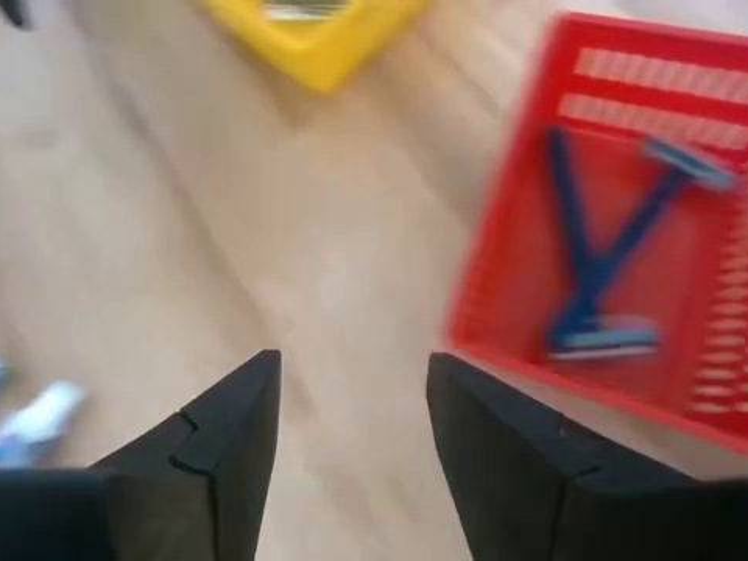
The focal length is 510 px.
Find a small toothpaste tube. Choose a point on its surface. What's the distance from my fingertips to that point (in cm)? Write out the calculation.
Where the fingertips would meet: at (366, 370), depth ~ 10.9 cm
Small toothpaste tube: at (25, 441), depth ~ 24.3 cm
Ahead = object depth - fingertip depth = 24.3 - 10.9 = 13.4 cm
Right of the fingertips ~ -15.1 cm
Down from the fingertips ~ 5.8 cm
Distance = sqrt(ahead**2 + right**2 + down**2) = sqrt(13.4**2 + (-15.1)**2 + 5.8**2) = 21.0 cm
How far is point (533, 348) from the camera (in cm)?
22.5
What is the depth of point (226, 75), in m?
0.31
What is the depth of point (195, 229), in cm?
28.3
